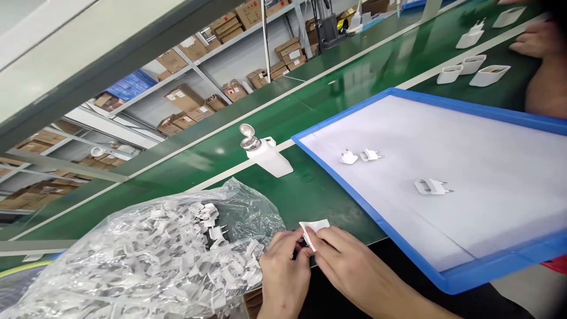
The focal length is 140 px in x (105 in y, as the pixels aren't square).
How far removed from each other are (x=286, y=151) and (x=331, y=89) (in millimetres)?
1431

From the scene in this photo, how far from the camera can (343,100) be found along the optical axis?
157.0 cm

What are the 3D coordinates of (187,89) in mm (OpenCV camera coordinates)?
(-1775, -1732, 2633)

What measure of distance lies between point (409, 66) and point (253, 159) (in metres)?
1.28

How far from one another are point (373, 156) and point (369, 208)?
0.14 metres

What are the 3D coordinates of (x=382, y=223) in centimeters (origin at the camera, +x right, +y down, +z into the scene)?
(15.8, 13.4, 21.7)

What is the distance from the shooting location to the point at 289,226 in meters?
0.29

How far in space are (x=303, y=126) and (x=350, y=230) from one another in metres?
0.47

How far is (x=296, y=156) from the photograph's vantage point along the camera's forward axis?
1.374 ft

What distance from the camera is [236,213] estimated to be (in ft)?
1.21

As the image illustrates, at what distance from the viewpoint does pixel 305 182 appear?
349mm

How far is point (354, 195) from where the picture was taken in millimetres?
254

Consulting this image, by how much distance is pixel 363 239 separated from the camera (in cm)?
24.0

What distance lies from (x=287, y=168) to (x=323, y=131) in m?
0.19

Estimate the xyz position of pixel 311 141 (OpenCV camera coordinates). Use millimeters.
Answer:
(91, -68, 416)

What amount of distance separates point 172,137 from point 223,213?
1.23m

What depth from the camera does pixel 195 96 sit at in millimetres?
2739

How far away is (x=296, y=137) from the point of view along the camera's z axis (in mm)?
427
